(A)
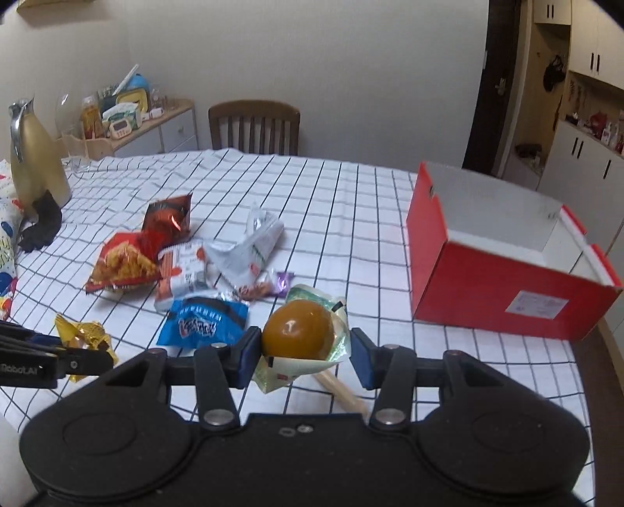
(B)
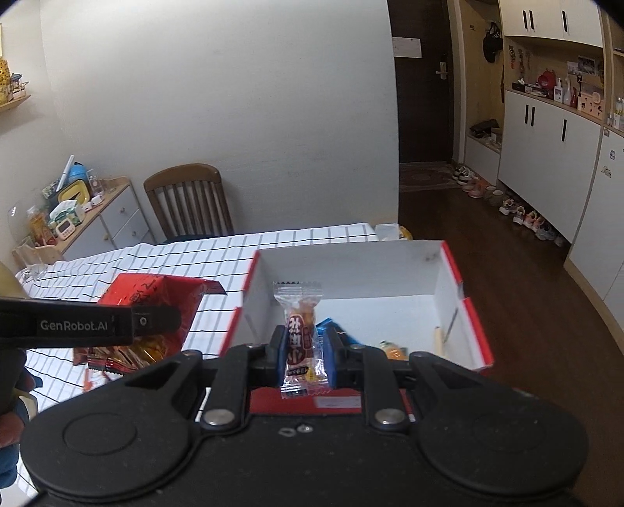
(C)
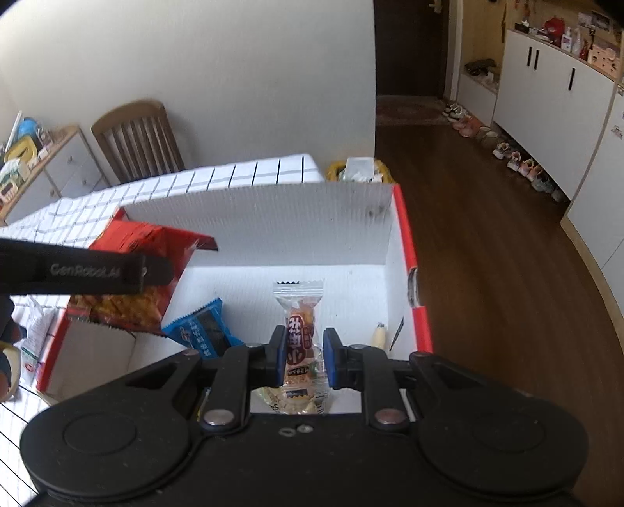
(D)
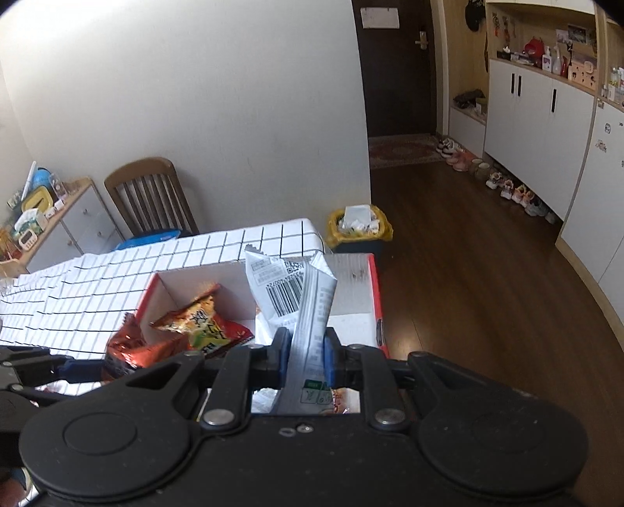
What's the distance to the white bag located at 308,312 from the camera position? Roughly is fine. Approx. 0.12 meters.
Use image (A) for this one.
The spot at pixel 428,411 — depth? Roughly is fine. Approx. 0.20 meters.
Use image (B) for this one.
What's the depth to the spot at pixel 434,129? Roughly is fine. Approx. 2.29 meters.
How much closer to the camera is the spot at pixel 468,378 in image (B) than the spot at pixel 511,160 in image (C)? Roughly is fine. 1.35 meters.
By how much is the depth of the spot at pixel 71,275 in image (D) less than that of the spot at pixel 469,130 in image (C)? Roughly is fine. 1.18 meters.
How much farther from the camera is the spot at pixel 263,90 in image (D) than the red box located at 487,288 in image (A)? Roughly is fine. 0.64 meters.
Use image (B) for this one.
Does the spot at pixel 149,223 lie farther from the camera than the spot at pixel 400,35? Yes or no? No.
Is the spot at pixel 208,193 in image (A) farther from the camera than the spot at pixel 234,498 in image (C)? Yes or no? Yes.
